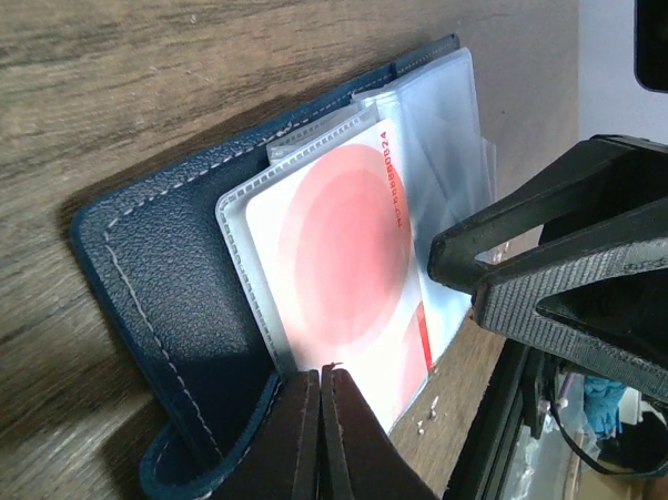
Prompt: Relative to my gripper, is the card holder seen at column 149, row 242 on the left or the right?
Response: left

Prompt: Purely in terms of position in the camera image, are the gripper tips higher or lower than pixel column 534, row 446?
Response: higher

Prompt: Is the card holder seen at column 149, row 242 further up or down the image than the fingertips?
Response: up

